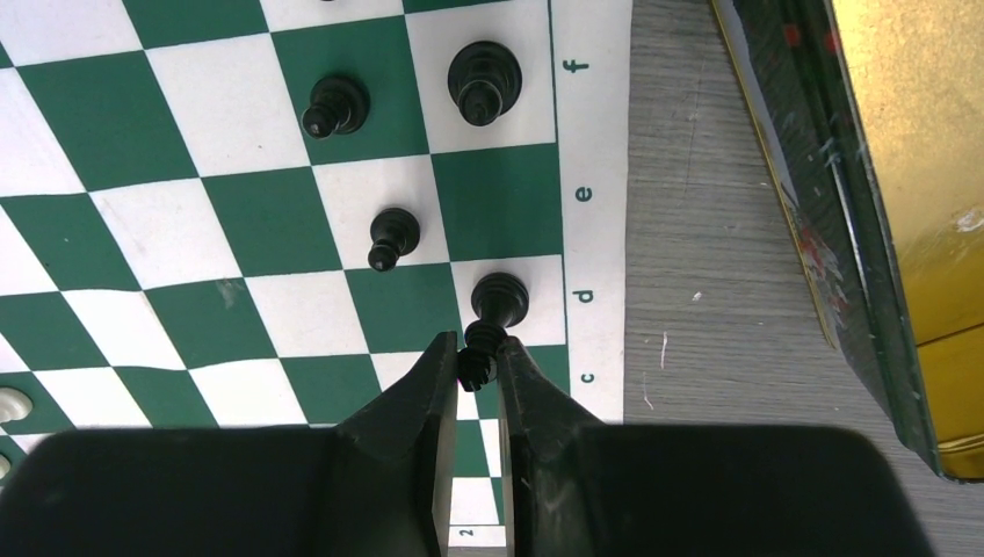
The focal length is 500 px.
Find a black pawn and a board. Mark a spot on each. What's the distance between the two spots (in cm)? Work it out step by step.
Black pawn: pixel (395, 229), depth: about 15.1 cm
Board: pixel (203, 313), depth: about 18.4 cm
Difference across the image: about 8.2 cm
Depth difference = 18.4 - 15.1 = 3.3 cm
Distance = sqrt(difference across the image^2 + depth difference^2) = sqrt(8.2^2 + 3.3^2) = 8.8 cm
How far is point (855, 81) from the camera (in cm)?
12.7
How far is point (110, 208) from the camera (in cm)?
16.3
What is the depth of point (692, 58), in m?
0.131
